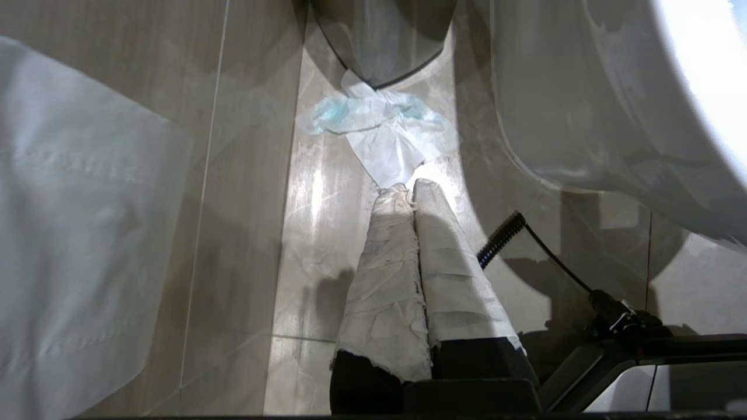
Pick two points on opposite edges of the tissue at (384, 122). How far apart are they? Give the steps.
True span ≈ 14.0 cm
Edge pixels: (358, 158), (407, 93)
Span in the image = √((407 - 358)² + (158 - 93)²) = 81 px
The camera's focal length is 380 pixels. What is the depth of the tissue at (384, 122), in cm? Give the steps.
Depth = focal length × true span / span in the image = 380 × 14.0 / 81 = 65.7 cm
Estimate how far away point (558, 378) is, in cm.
43.3
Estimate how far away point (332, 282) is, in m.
0.630
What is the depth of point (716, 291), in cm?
62.8
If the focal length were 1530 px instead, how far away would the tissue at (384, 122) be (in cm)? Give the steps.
Depth = focal length × true span / span in the image = 1530 × 14.0 / 81 = 264.4 cm
